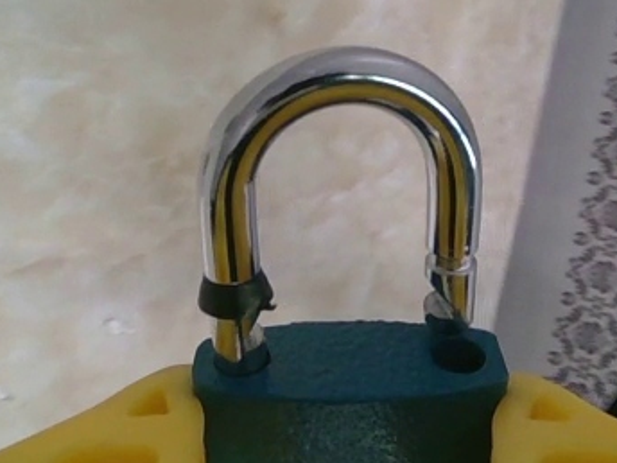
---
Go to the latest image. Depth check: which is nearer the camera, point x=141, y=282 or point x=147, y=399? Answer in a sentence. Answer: It looks like point x=147, y=399 is nearer.
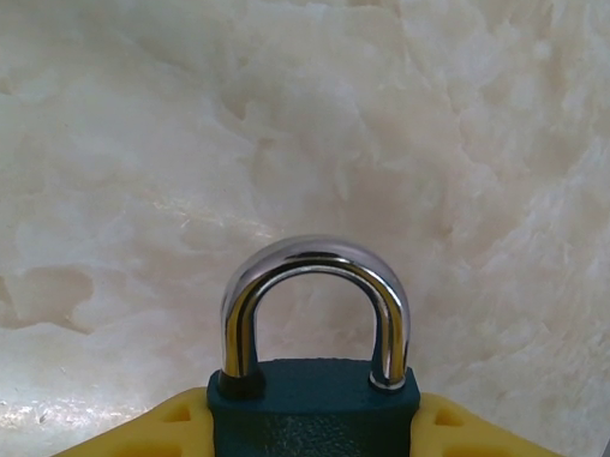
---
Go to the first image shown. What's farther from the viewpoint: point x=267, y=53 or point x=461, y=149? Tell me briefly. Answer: Probably point x=267, y=53.
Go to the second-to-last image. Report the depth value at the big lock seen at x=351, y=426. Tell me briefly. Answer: Estimated at 7.8 centimetres.
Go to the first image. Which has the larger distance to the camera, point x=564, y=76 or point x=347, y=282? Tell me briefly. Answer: Point x=564, y=76, by depth.
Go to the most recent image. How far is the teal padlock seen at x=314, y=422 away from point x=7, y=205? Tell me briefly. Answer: Roughly 14.9 centimetres in a straight line.
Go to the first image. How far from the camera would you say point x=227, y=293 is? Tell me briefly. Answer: Close to 7.8 centimetres.
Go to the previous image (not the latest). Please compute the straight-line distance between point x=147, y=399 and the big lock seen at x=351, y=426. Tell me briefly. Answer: Close to 2.4 centimetres.
